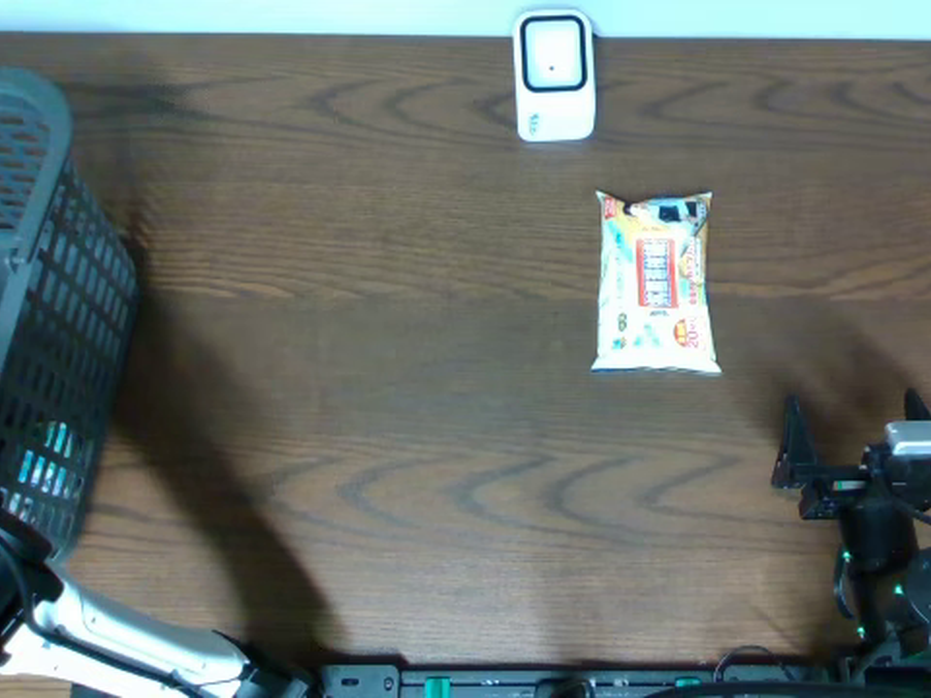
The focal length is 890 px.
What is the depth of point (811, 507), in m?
0.717
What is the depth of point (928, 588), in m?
0.594
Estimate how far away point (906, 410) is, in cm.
76.1
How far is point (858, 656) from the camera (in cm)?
65.3
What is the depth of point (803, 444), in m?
0.714
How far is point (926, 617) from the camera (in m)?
0.588
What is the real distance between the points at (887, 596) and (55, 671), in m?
0.554
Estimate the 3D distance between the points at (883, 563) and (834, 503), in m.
0.057
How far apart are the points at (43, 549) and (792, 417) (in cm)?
56.1
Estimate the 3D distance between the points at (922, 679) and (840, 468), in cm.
16.1
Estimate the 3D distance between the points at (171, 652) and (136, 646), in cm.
3.4
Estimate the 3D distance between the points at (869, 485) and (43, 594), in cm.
58.1
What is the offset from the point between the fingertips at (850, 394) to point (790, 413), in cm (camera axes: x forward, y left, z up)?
-0.4, 5.3, -1.6
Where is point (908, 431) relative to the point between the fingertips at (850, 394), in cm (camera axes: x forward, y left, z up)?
-0.2, -4.9, -3.2
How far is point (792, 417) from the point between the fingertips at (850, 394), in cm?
6.0
